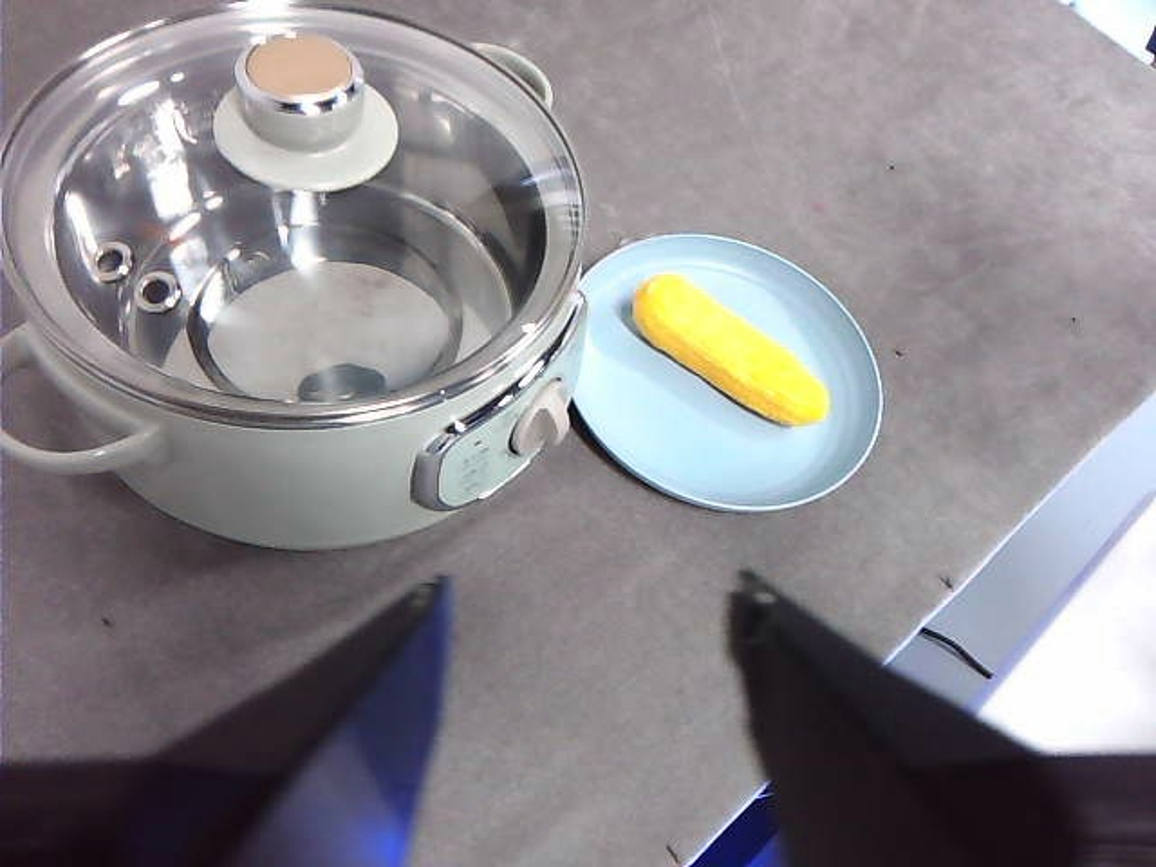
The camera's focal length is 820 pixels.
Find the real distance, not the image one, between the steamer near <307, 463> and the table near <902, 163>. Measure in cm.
Straight line: 53.3 cm.
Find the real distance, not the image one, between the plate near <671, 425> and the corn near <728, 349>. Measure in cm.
Straight line: 5.8 cm.
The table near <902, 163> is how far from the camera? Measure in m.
The table near <902, 163> sits about 0.648 m away.
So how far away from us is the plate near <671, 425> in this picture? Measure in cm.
It's roughly 48.3 cm from the lens.
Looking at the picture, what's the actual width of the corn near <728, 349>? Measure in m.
It's about 0.046 m across.
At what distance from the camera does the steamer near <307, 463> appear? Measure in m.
Roughly 0.320 m.
